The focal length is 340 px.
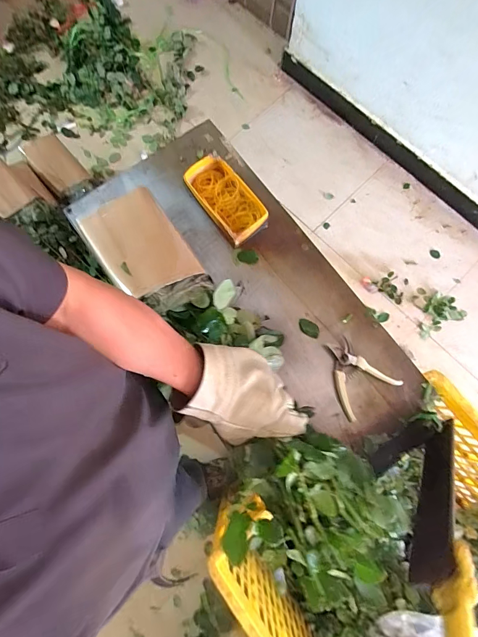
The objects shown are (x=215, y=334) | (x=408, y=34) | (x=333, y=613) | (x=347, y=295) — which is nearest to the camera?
(x=215, y=334)

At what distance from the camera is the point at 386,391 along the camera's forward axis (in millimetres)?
690

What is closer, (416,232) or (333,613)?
(333,613)

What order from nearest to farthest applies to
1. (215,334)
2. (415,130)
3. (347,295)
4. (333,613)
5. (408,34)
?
(215,334) → (347,295) → (333,613) → (408,34) → (415,130)

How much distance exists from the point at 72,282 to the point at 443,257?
1.586 metres

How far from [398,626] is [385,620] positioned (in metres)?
0.038

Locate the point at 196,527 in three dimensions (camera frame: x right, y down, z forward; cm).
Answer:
(-15.9, 77.5, 127.1)

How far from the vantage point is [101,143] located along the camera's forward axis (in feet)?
4.972

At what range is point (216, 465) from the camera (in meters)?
1.292

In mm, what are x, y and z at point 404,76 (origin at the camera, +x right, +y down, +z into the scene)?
(675, -987, 1396)

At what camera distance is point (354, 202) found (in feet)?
5.082

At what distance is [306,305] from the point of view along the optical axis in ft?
2.403

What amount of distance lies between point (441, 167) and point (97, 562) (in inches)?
70.05

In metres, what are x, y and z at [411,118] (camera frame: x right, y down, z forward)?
(0.738, -0.854, 1.466)

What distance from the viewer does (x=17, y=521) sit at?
0.664 feet

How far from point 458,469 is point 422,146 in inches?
51.41

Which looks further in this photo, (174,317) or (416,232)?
(416,232)

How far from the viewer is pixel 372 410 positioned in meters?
0.688

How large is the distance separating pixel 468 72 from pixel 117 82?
55.70 inches

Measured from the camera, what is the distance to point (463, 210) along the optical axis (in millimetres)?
1517

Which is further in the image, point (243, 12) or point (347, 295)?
point (243, 12)

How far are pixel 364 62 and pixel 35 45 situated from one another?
1.418 metres

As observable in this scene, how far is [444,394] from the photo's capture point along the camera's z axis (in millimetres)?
869
